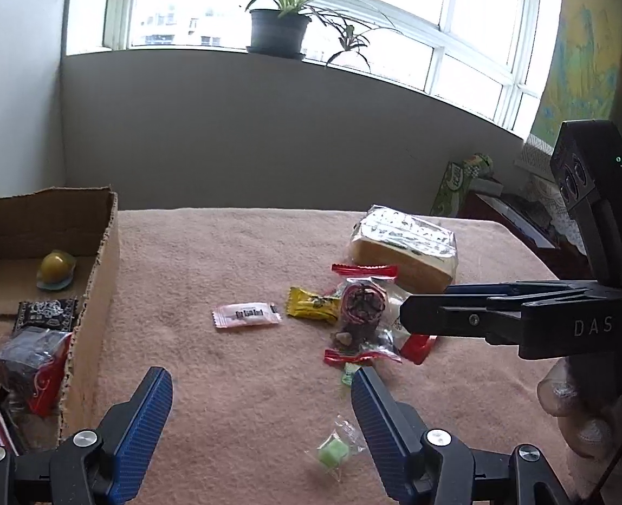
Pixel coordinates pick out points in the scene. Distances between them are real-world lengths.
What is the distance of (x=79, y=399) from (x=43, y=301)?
129 millimetres

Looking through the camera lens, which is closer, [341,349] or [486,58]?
[341,349]

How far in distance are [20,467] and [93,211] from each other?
0.233 m

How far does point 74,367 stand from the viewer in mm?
103

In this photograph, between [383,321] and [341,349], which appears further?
[383,321]

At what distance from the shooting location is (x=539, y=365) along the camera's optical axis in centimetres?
26.3

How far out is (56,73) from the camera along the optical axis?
1.565 feet

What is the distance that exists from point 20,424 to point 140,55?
28.58 inches

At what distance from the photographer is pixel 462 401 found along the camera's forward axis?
21.1 centimetres

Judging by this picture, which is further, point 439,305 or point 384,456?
point 439,305

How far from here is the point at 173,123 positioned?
0.677 metres

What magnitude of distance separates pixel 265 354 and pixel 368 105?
79.2cm

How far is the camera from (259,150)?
0.794 m

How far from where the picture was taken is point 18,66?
1.020ft

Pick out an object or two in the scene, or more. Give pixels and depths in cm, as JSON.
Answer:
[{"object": "pink cloth", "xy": [246, 466], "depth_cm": 14.2}, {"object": "yellow jelly cup", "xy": [54, 270], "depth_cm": 19.7}, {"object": "red wrapper", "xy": [25, 363], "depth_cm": 11.2}, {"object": "black wrapped sweet", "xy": [47, 313], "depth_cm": 17.0}, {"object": "cardboard box", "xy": [95, 272], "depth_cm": 14.8}]

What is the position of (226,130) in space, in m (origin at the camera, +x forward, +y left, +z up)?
(0.734, 0.191, 0.293)

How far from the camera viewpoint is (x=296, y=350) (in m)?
0.223

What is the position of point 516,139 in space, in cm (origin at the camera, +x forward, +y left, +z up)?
(108.4, -82.2, 45.5)
